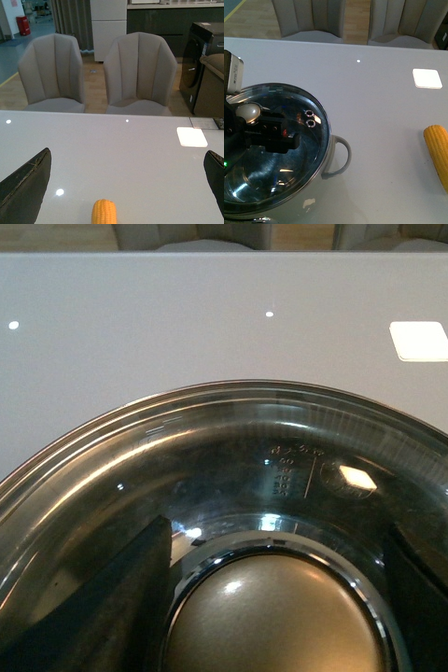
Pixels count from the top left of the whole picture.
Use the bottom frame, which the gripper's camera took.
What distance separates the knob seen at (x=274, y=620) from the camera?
3.1 in.
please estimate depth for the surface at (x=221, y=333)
17.2 in.
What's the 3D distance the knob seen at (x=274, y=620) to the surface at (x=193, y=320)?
16.7 in.
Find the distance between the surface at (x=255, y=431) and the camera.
7.0 in.
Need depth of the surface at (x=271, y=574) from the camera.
3.3 in.
